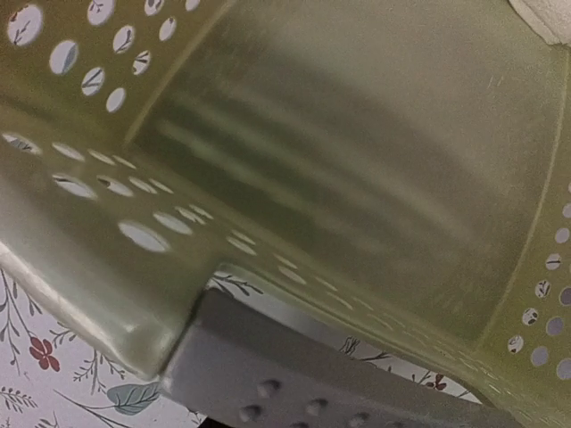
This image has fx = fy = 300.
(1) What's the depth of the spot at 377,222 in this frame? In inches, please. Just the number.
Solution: 4.7
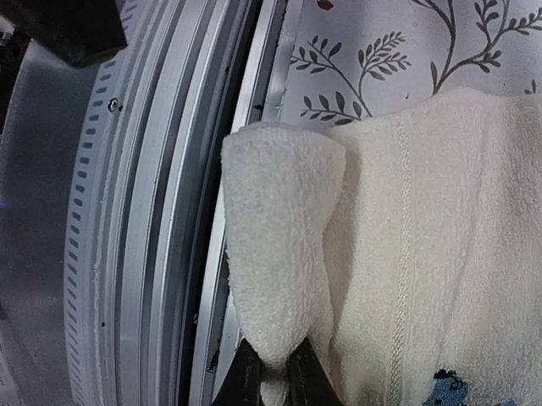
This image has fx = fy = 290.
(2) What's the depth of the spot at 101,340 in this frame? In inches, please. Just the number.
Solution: 6.7
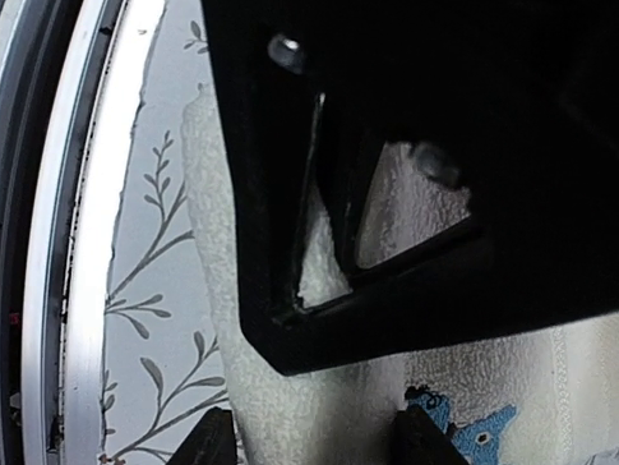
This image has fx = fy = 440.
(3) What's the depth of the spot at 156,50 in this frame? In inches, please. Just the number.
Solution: 4.5
